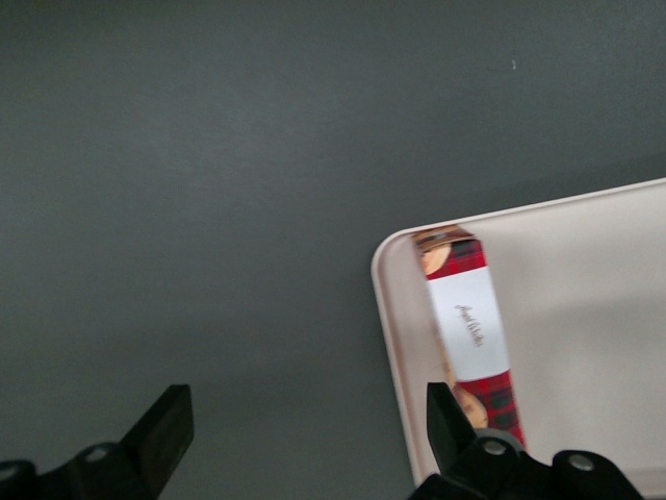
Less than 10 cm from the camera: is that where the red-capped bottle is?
I can't answer that: there isn't a red-capped bottle in the photo.
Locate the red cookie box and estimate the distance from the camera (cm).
column 474, row 322, 25 cm
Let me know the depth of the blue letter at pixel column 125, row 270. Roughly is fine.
I'd need a view that shows the blue letter, and this one doesn't.
